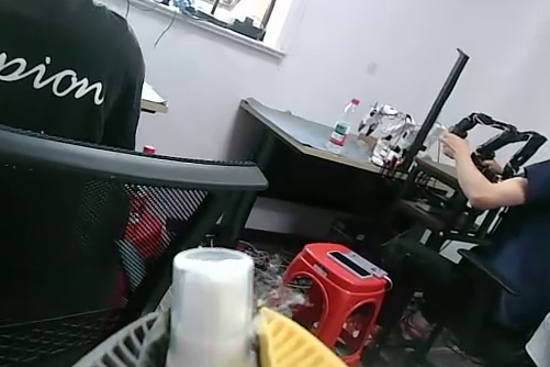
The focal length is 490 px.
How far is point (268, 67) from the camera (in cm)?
211.5
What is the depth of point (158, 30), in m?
1.872
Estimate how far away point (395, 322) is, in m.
1.859
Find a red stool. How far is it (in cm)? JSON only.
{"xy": [337, 282], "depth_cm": 157.4}
